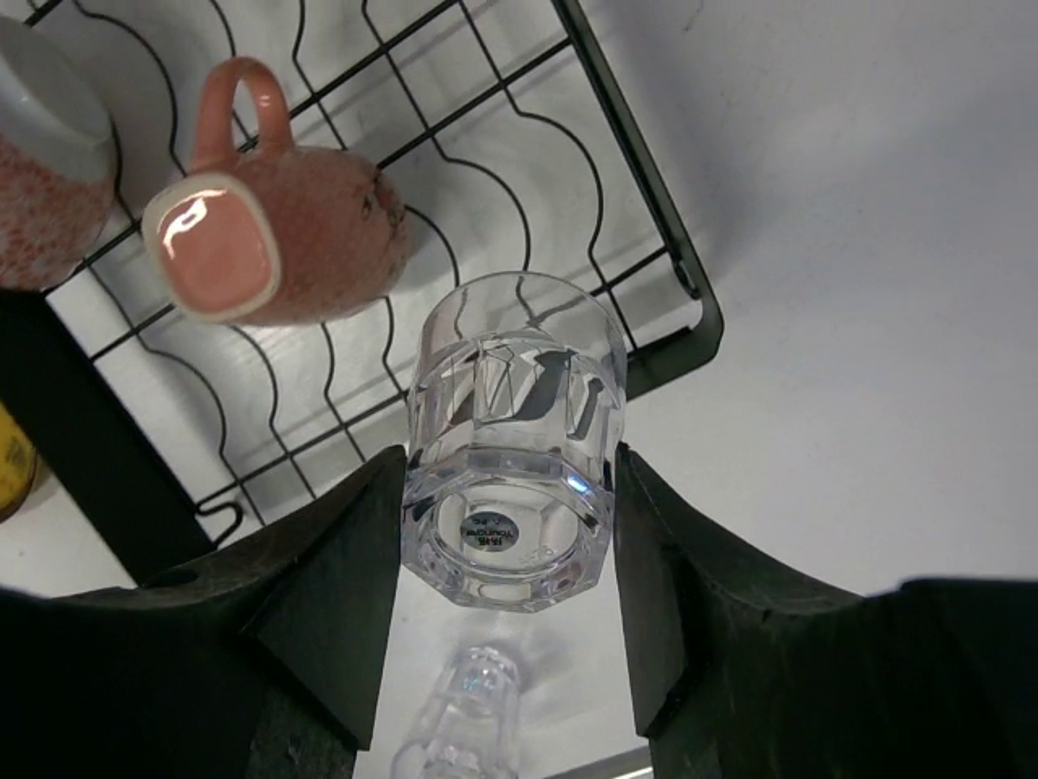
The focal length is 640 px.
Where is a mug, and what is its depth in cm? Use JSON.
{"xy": [279, 234], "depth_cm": 19.1}
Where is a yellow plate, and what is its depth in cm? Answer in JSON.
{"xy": [23, 474], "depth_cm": 36.3}
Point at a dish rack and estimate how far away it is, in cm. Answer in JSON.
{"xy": [185, 430], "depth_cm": 33.8}
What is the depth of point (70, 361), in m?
0.308
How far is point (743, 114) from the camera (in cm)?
26.5
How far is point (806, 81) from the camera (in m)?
0.258
